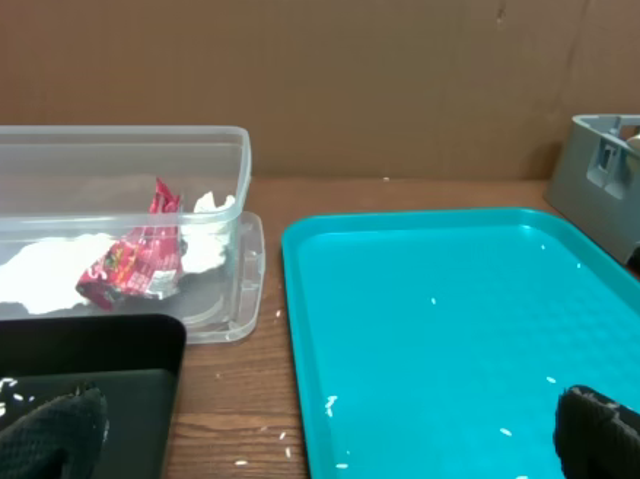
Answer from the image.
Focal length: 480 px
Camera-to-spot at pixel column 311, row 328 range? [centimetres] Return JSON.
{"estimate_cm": 36.2}
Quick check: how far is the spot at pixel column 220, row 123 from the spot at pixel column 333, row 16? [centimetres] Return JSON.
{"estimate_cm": 18.0}
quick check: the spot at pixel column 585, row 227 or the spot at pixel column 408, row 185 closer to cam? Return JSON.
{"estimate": "spot at pixel column 585, row 227"}
